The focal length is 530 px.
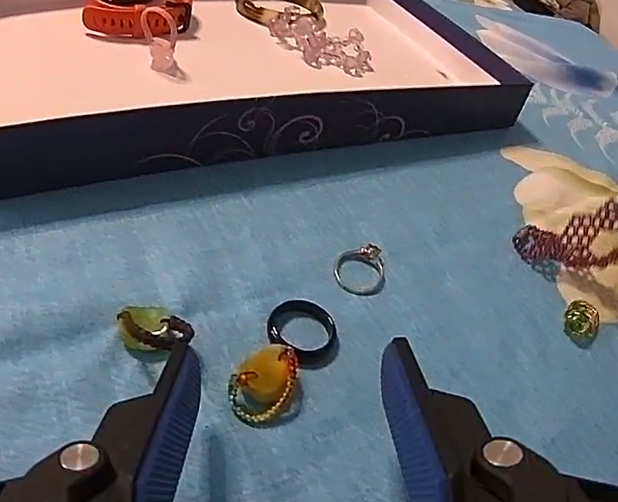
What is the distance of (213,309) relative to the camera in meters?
0.17

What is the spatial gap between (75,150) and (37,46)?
12.5cm

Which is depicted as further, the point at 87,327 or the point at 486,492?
the point at 87,327

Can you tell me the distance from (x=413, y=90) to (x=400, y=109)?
11 mm

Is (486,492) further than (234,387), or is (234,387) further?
(234,387)

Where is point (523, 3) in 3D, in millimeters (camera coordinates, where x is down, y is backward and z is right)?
(-798, -1498, 712)

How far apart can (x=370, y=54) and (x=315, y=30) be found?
40 mm

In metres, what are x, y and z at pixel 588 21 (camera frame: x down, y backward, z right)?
(-0.772, -1.511, 0.971)

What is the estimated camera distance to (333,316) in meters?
0.18

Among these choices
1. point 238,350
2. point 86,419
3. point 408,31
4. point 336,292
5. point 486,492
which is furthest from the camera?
point 408,31

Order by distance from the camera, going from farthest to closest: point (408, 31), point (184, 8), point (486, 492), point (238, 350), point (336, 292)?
point (408, 31)
point (184, 8)
point (336, 292)
point (238, 350)
point (486, 492)

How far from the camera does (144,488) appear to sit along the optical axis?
0.250 ft

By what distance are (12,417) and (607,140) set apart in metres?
0.39

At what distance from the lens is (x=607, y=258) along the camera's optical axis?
212 millimetres

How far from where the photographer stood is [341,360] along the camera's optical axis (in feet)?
0.54

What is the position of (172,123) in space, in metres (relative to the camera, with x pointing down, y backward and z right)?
(-0.047, -0.190, -0.051)

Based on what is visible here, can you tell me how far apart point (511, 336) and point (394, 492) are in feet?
0.27

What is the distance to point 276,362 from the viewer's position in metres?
0.15

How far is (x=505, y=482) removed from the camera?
0.07 metres

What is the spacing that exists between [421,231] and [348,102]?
0.06 meters

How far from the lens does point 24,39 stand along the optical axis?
0.25 metres

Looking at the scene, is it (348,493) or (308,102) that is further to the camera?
(308,102)

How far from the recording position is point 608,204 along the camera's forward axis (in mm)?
200
